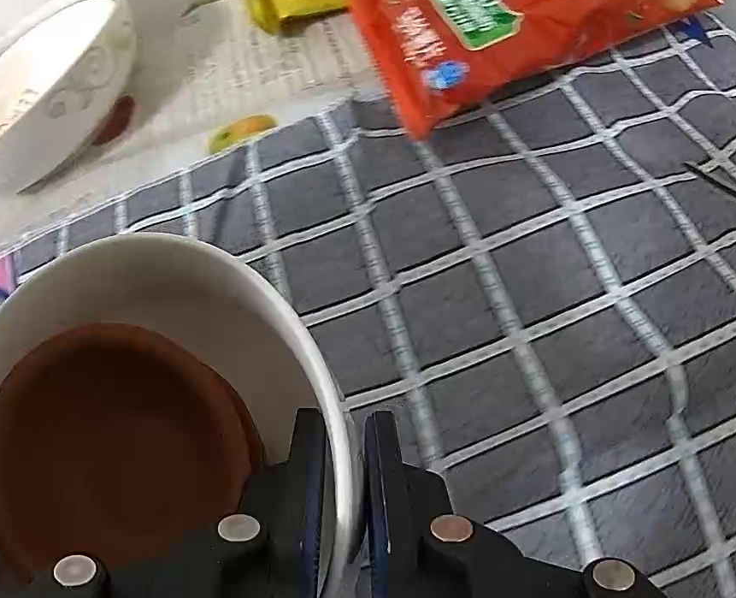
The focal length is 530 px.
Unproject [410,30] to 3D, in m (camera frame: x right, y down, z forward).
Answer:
(0.020, -0.120, 0.215)

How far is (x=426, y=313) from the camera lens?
0.201m

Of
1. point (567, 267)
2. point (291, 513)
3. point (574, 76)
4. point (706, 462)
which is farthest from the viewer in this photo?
point (574, 76)

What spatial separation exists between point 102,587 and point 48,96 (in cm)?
27.7

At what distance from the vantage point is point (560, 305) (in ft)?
0.617

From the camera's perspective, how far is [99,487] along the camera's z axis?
120mm

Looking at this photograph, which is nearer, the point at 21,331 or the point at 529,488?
the point at 21,331

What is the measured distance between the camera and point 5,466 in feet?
0.349

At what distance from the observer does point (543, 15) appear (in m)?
0.204

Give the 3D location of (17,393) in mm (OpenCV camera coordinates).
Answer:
(-89, 25, 111)

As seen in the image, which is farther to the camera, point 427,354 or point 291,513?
point 427,354

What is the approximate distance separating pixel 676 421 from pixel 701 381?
0.63 inches

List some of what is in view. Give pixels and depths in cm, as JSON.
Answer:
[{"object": "brown dish", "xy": [112, 445], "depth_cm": 12.3}]

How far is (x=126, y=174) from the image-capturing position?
0.276 m

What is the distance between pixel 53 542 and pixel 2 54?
1.384 ft

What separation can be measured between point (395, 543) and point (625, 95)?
243 mm

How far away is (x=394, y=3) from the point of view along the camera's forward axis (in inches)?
8.70

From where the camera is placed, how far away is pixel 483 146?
231 millimetres
